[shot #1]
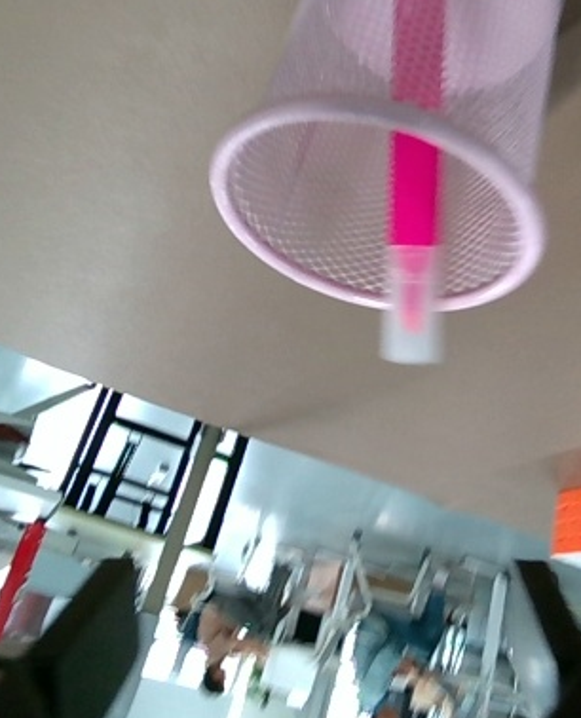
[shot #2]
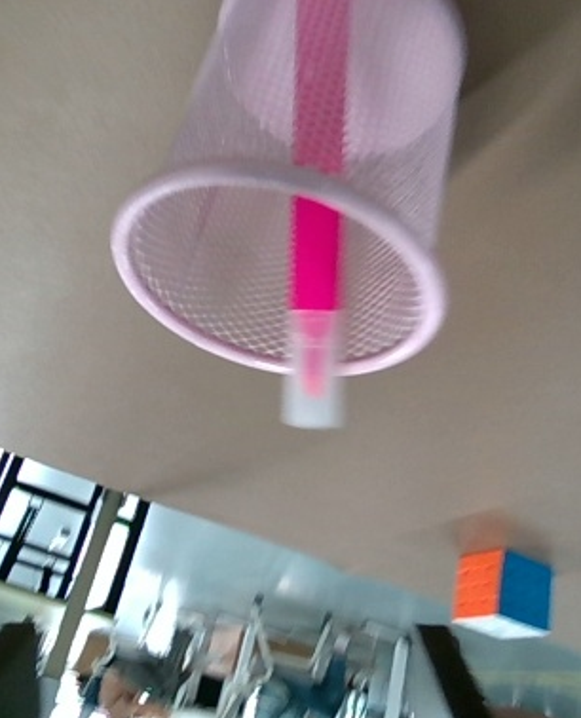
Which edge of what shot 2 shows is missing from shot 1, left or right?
right
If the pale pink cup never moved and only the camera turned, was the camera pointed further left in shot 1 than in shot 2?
yes
